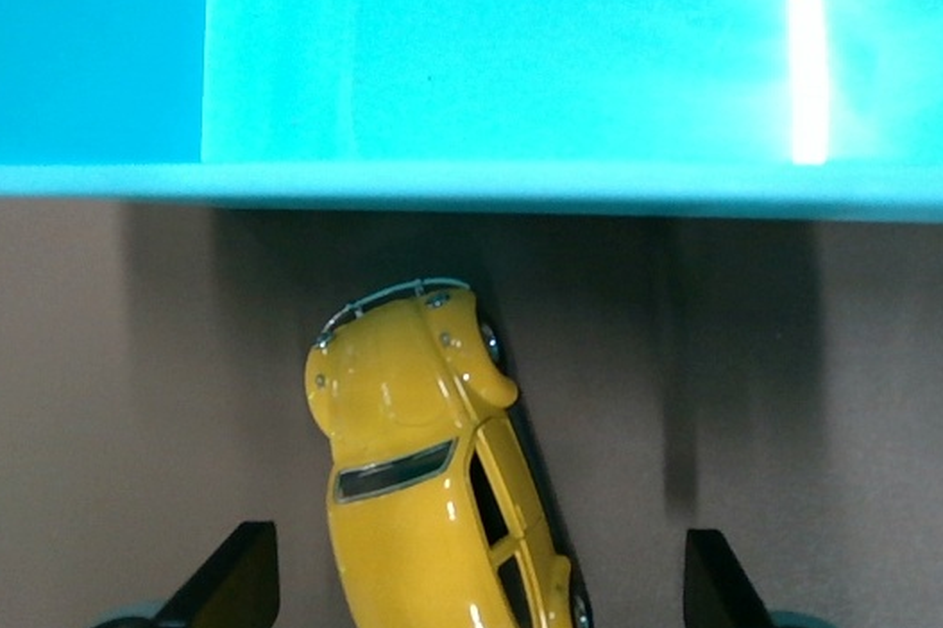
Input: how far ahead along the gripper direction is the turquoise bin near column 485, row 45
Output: ~2.2cm
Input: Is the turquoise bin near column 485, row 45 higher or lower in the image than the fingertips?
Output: higher
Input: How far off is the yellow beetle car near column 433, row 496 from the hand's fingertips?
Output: ~2.7cm
